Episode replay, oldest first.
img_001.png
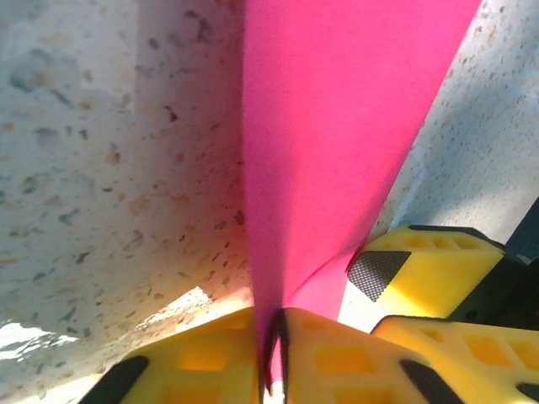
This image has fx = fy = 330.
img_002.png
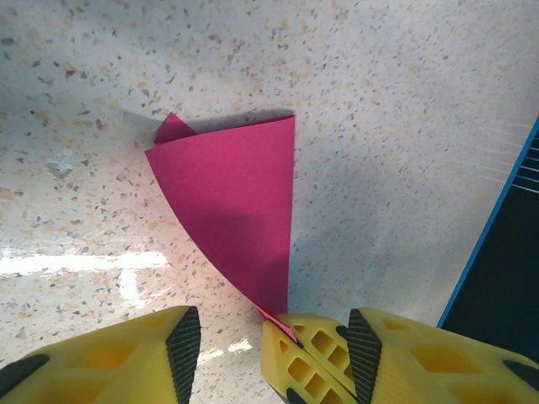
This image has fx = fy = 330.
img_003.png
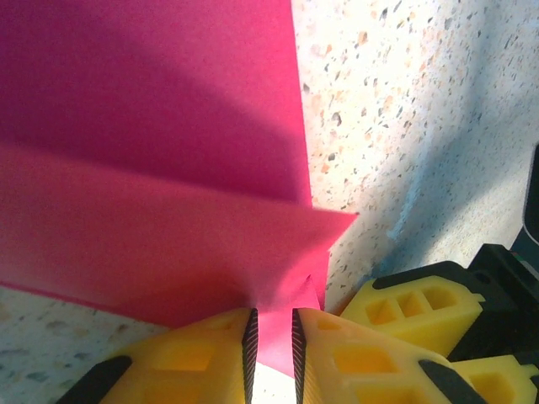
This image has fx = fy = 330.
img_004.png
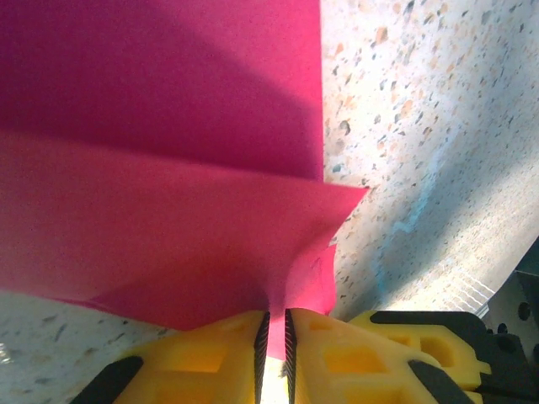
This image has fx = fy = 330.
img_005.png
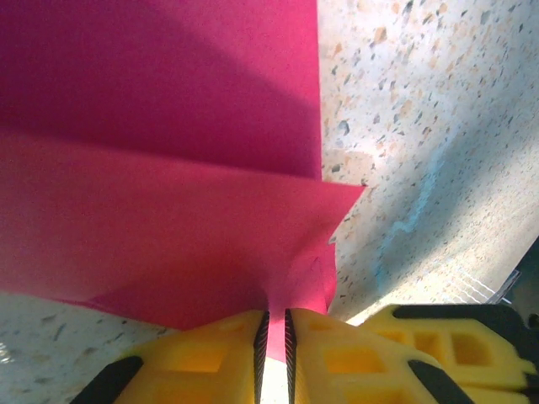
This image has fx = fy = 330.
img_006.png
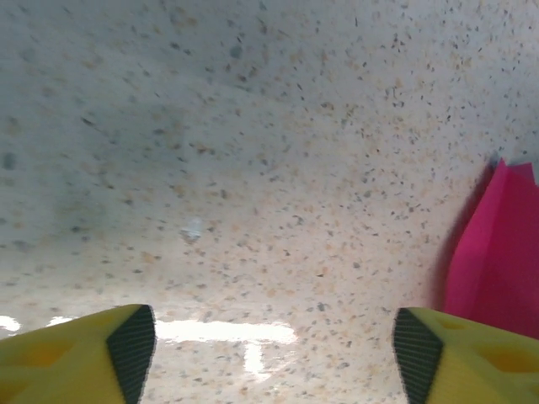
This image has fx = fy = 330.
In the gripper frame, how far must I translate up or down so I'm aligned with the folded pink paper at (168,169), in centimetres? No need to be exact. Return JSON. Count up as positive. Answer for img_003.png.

{"up_cm": 5}

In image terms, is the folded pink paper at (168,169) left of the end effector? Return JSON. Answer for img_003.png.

{"result": true}

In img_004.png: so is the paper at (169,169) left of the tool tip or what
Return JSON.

{"result": true}

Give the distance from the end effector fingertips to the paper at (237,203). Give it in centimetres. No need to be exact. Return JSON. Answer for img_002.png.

{"result_cm": 9}

